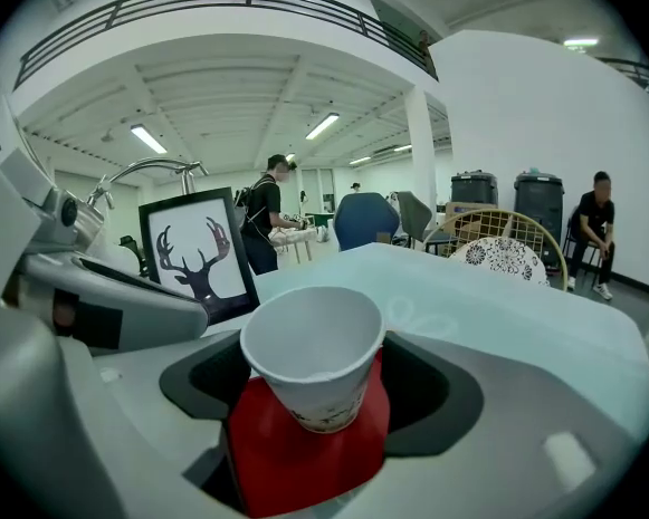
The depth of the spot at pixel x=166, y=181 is 12.1 feet.
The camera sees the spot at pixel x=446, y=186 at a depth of 12.5 feet.
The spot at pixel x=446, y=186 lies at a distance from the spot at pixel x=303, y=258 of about 13.9 feet.
